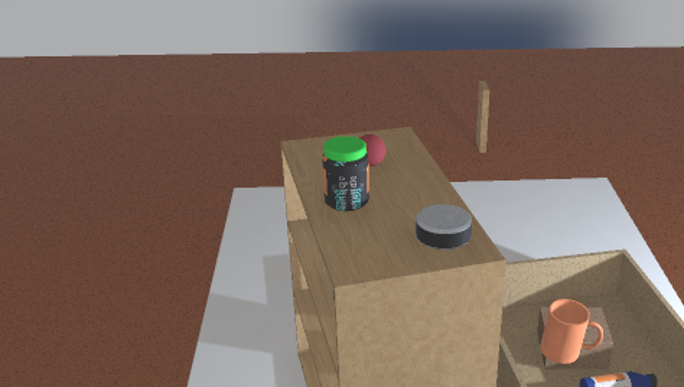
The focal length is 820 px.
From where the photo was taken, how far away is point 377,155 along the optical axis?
1440 millimetres

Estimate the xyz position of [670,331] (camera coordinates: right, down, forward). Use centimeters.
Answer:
(70.3, 29.5, 170.2)

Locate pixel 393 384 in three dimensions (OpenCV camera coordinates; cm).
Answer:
(7.8, 29.3, 125.2)

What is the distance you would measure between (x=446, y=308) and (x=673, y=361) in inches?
30.19

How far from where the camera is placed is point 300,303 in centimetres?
168.1

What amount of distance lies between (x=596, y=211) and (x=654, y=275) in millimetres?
337

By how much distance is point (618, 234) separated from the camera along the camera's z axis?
7.230 ft

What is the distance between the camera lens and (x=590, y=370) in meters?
1.716

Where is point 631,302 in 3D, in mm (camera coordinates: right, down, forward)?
(681, 256, 1882)

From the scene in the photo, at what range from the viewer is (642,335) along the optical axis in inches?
71.27

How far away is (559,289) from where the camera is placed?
6.342ft

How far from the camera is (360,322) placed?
118.2 cm

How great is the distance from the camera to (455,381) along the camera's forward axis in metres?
1.278

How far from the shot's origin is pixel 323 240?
1.255m
